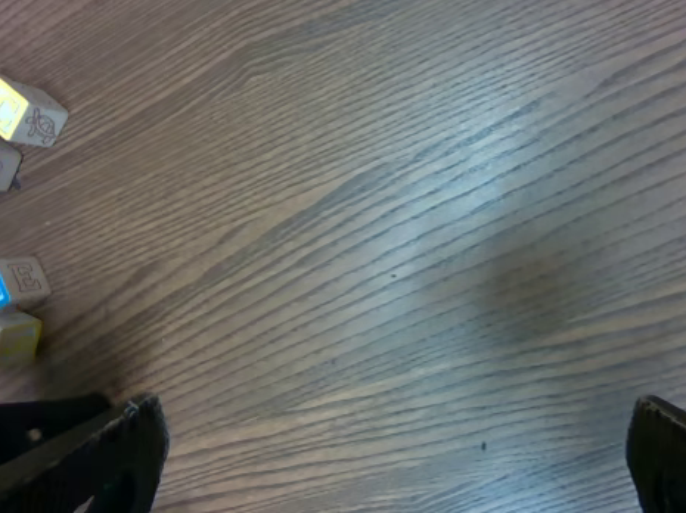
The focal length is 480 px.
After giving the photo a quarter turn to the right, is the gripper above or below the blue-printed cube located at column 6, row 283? Below
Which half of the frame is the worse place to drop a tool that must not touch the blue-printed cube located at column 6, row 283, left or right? Left
